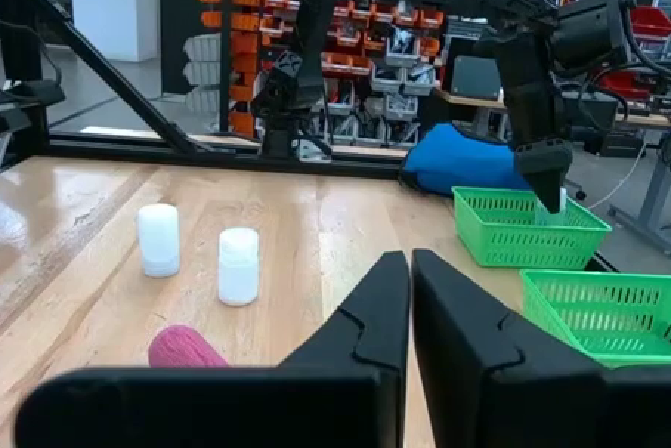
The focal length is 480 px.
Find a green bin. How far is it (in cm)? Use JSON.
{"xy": [503, 237], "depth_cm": 49.1}
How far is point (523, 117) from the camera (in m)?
0.52
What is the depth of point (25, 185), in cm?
59.7
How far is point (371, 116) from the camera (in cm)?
240.0
